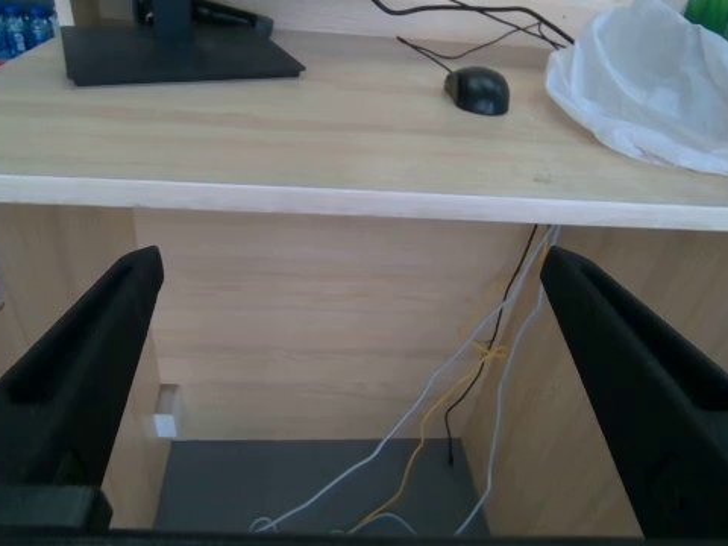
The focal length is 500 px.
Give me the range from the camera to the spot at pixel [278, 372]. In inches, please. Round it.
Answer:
About 43 inches.
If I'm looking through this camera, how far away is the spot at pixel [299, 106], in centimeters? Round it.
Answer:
Maybe 44 centimeters.
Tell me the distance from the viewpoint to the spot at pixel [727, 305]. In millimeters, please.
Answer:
I'd say 606 millimeters.
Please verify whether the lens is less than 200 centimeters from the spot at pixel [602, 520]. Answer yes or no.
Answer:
Yes
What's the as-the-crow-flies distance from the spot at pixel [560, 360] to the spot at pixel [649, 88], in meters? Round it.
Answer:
About 0.58 meters, straight-line.
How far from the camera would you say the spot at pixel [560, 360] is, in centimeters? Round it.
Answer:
Estimated at 90 centimeters.
